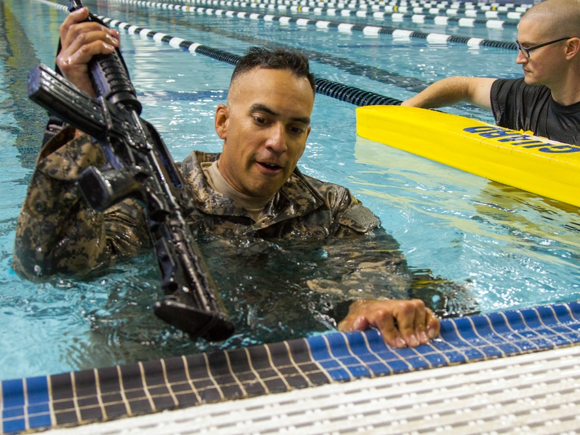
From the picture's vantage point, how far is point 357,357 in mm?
1805

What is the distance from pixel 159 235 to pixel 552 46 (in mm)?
3140

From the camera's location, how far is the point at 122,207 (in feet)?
7.27

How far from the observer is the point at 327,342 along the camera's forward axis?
1841 mm

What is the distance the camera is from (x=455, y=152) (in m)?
4.42

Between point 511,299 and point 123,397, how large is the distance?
5.32 ft

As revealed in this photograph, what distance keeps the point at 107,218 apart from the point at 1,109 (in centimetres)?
388

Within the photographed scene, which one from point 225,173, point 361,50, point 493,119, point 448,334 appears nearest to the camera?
point 448,334

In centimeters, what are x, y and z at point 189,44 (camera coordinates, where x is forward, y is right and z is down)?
(984, -146, -251)

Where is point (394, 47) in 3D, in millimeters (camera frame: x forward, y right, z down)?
(10384, 1598, -2607)

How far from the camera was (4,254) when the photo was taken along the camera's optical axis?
2.63 metres

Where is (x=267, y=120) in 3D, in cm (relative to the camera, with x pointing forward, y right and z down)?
(223, -7, -32)

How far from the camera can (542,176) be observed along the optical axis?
383 centimetres

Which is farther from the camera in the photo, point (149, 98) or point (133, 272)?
point (149, 98)

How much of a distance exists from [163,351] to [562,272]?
71.2 inches

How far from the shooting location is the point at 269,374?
1696 mm

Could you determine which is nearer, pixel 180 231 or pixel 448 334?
pixel 180 231

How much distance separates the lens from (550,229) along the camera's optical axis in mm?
3380

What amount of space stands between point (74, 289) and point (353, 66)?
6890mm

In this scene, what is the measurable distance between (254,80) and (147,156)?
67 cm

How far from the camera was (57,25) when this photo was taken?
12.2 metres

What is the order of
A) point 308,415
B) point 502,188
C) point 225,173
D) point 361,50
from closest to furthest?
point 308,415 < point 225,173 < point 502,188 < point 361,50
